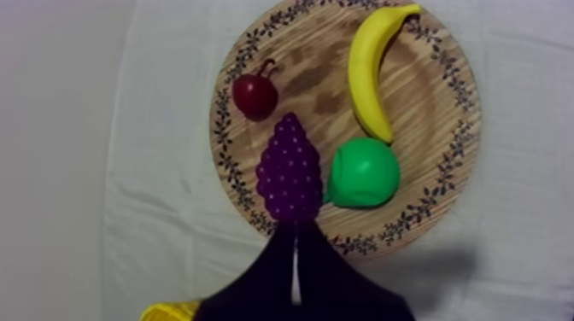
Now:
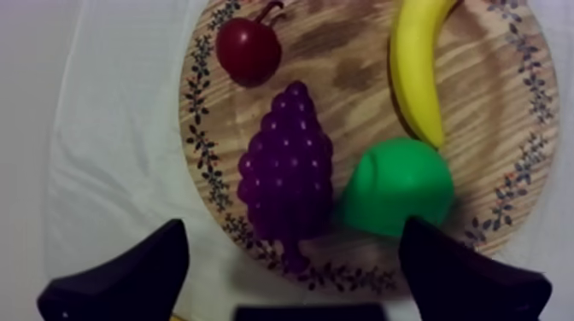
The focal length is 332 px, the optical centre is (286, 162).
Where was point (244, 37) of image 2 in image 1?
[251, 87]
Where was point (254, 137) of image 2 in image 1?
[263, 152]
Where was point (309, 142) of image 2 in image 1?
[299, 150]
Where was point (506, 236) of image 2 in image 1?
[452, 197]
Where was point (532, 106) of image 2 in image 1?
[457, 100]
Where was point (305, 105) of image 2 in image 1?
[295, 127]
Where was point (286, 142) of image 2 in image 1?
[285, 152]
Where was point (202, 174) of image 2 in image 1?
[232, 186]
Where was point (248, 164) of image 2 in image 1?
[261, 169]
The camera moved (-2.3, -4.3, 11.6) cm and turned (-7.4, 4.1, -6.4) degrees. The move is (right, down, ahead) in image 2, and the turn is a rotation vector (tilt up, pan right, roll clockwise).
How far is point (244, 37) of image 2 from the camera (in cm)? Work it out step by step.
Match in image 1: (251, 87)
Lens distortion: too large to triangulate
Estimated depth: about 23.6 cm
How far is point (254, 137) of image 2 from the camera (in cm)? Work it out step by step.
Match in image 1: (263, 152)
Lens distortion: small
Without the rotation = (263, 152) rotated by (7.4, -4.1, 6.4) degrees = (242, 105)
Parallax in y = 105 - 137 = -32 px
Pixels from centre = 105 - 162 = -57 px
Depth = (focal length * move down - pixels from centre * move ahead) / parallax = (332 * (-4.3) - (-57) * 11.6) / (-32) = (-1427.6 - (-661.2)) / (-32) = -766.4 / (-32) = 23.9 cm
